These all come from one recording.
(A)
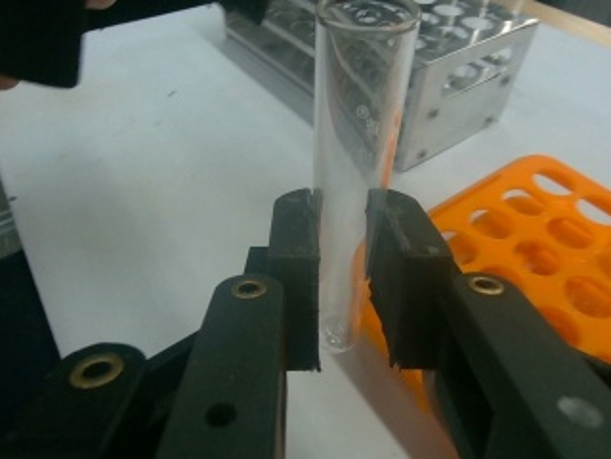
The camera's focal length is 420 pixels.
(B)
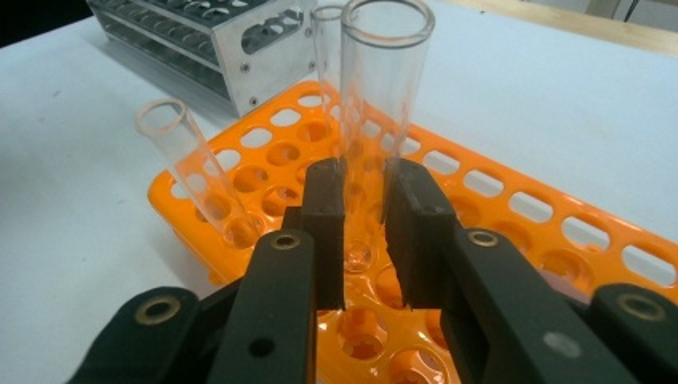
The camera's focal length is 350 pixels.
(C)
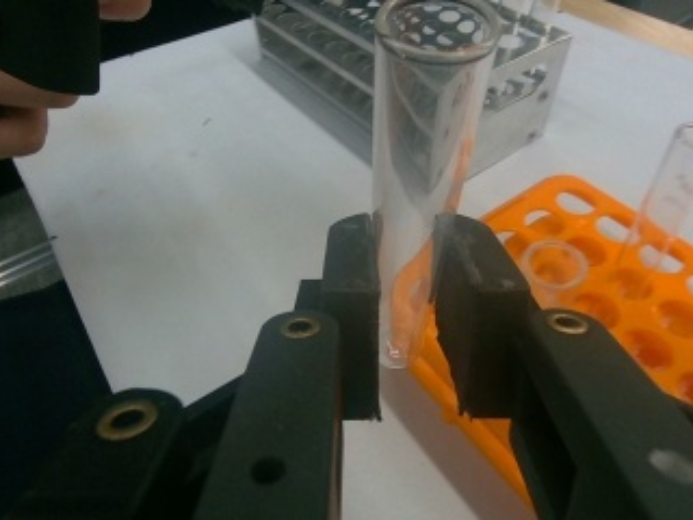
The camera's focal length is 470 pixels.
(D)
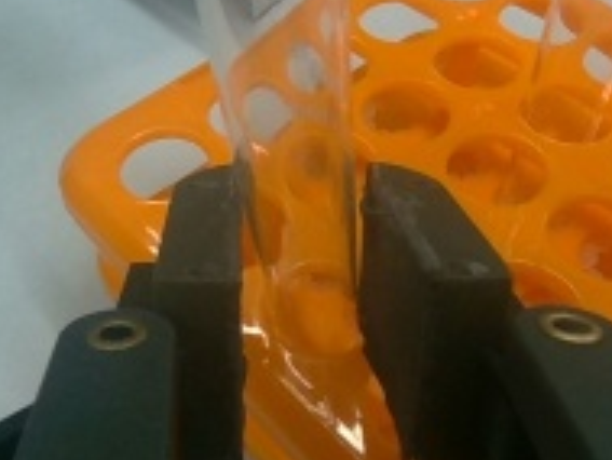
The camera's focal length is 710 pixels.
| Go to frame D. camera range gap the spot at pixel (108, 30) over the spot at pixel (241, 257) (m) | 0.17 |
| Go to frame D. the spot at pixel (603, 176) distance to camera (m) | 0.13 |
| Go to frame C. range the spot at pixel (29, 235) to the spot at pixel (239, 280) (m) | 1.19 |
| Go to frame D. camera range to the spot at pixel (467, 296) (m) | 0.08 |
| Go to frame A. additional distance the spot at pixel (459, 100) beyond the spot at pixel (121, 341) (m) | 0.06 |
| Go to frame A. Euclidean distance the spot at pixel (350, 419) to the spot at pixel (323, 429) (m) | 0.01 |
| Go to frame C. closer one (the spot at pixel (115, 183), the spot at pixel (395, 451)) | spot at pixel (395, 451) |
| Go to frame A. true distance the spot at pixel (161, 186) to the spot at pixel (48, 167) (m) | 0.08 |
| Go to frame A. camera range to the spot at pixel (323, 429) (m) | 0.17 |
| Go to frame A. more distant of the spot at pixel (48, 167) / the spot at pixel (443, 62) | spot at pixel (48, 167) |
